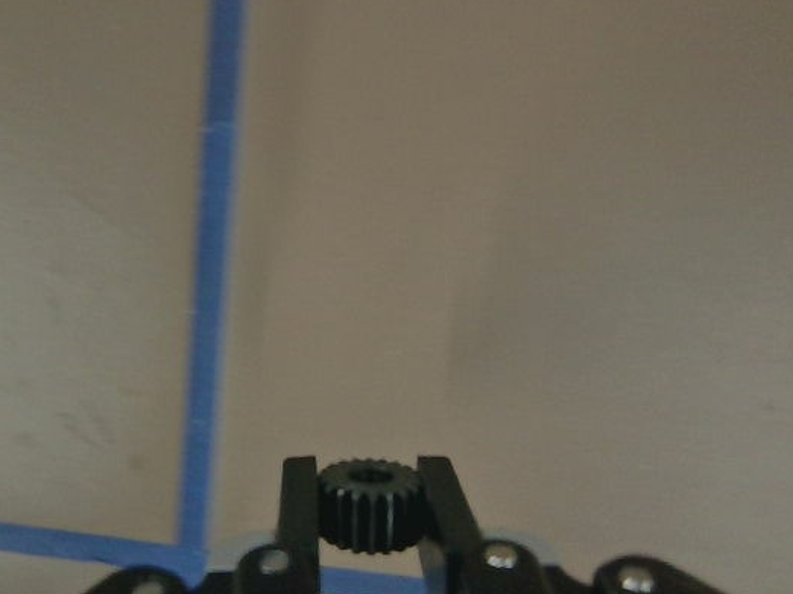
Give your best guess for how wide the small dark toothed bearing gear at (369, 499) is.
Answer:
2.0 cm
